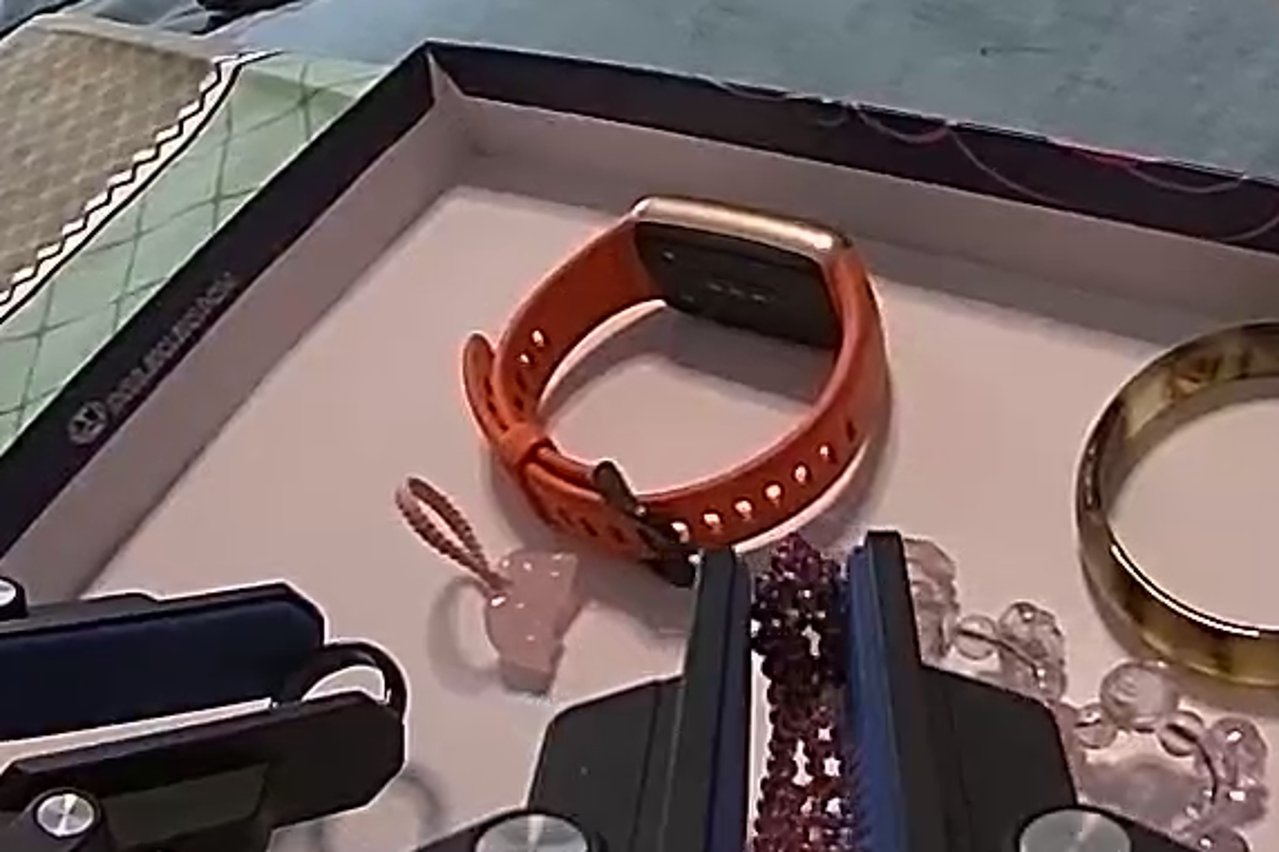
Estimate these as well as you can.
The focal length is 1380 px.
<question>What's the actual width across the orange watch?
A. 0.065 metres B. 0.035 metres</question>
<answer>A. 0.065 metres</answer>
